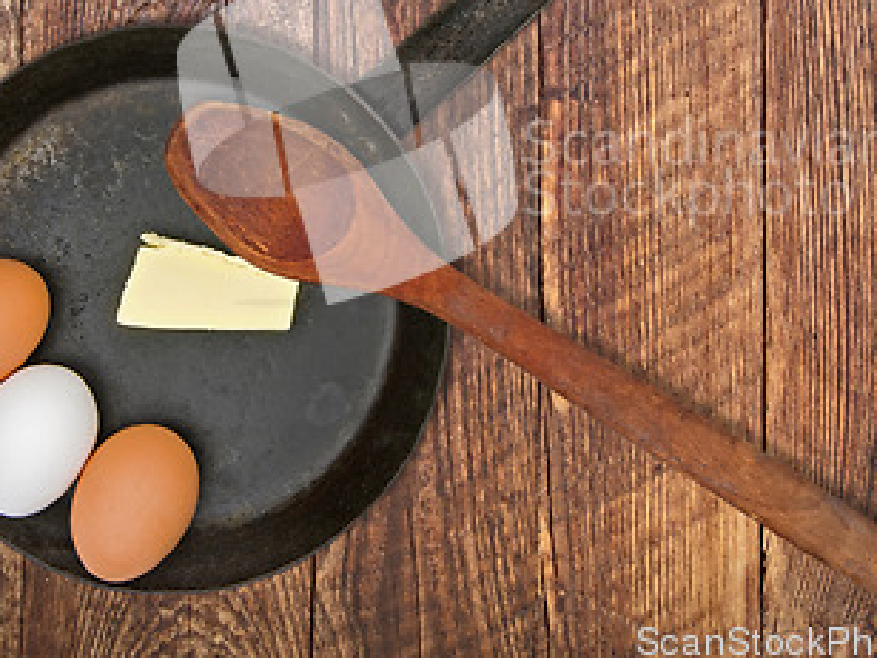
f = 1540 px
Using depth, how far is pixel (183,72) from the white egg located at (32,440)? Answer in a sentence.
Measured in 3D, the distance from pixel (183,72) to the white egg located at (32,440) is 143 millimetres.

Quick one: depth of the white egg located at (32,440)? Answer in a sentence.
Measured from the camera, the white egg located at (32,440) is 534 millimetres away.

Quick one: depth of the butter slice? Answer in a sentence.
The distance between the camera and the butter slice comes out to 560 millimetres.

For this image, determine the depth of the brown egg located at (132,502). Answer in a sentence.
From the viewpoint of this photo, the brown egg located at (132,502) is 533 millimetres away.

How far does the wooden spoon lie from the point of view of this shot? Answer in a sentence.
From where the picture was taken, the wooden spoon is about 543 millimetres away.

What distance separates pixel (499,474) from the camera? Answer in a sentence.
Seen from the camera, pixel (499,474) lies at a depth of 579 millimetres.

is pixel (183,72) closer than 300 millimetres to the camera
Return a boolean.
False

Pixel (556,21) is how far from the camera? Tell me briefly.
Looking through the camera, pixel (556,21) is about 579 millimetres away.

